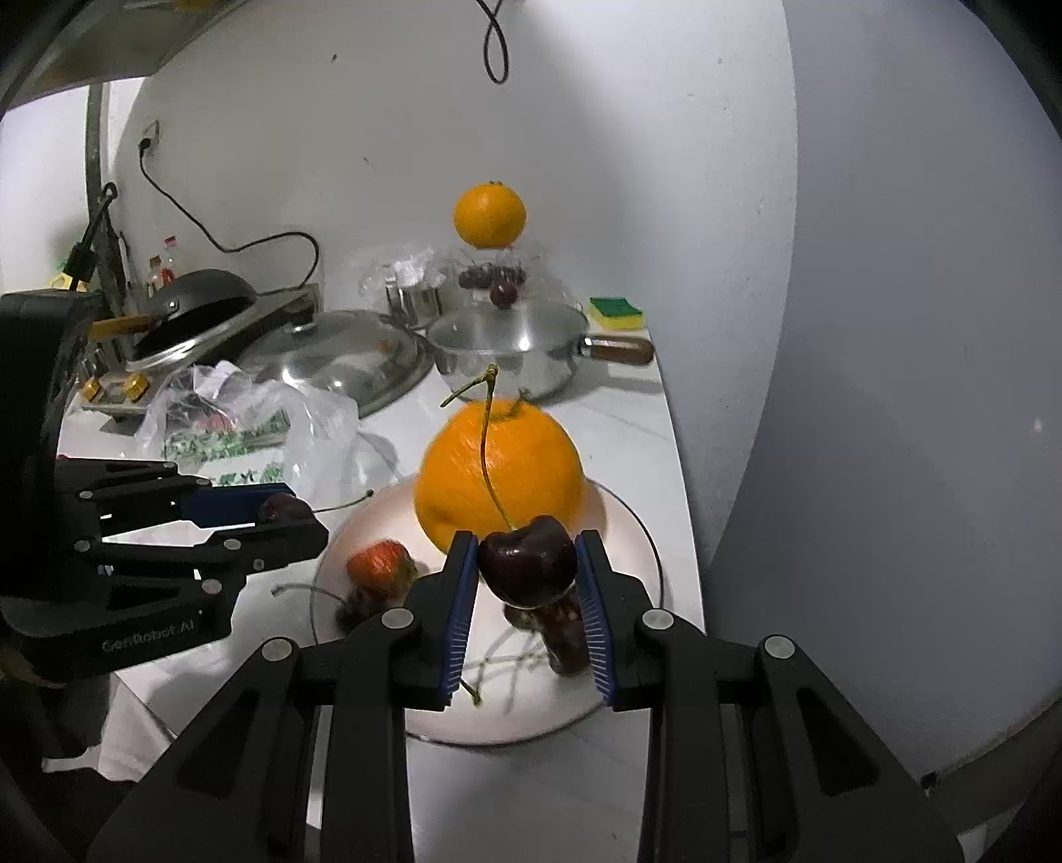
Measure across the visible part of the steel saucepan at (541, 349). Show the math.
Real size: about 20.8 cm
Opposite edges: (436, 357), (651, 342)
Size in pixels = sqrt((651 - 436)^2 + (357 - 342)^2) = 216 px
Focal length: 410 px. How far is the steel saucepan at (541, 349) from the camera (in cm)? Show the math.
Depth = focal length * real size / size in pixels = 410 * 20.8 / 216 = 39.5 cm
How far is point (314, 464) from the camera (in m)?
0.252
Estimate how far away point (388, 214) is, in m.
0.618
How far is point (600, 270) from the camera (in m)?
0.619
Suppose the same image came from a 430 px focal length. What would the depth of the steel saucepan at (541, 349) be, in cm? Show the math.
Depth = focal length * real size / size in pixels = 430 * 20.8 / 216 = 41.4 cm
